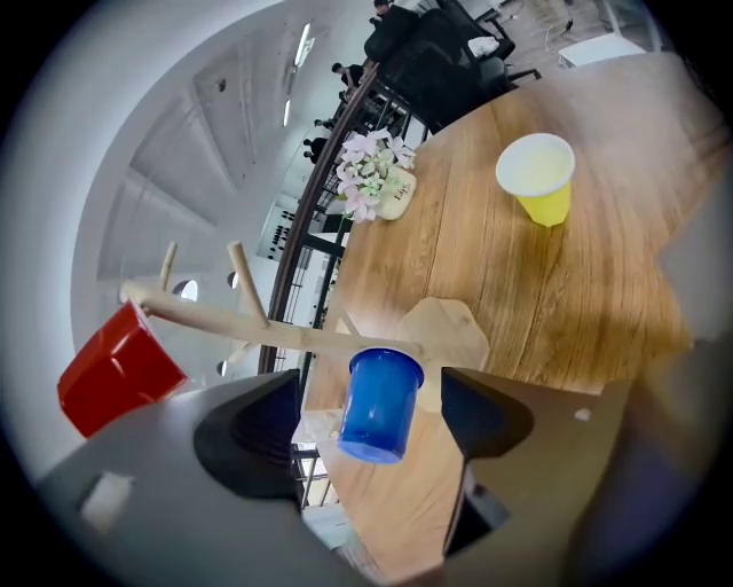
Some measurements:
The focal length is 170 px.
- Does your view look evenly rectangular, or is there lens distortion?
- Strong fisheye distortion, dark corners
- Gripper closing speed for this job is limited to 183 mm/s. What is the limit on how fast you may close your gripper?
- The gripper closing speed is limited to 183 mm/s.
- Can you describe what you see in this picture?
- A gripper is at a blue cup beside a wooden stand with a red cup on it, with a yellow cup and a small pot of flowers on a table and people and chairs in the background.
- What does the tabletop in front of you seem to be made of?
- It seems to be made of wood, or something with a wood-grain finish.
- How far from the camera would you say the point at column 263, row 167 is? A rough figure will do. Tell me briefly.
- The point at column 263, row 167 sits 4.9 m from the camera.
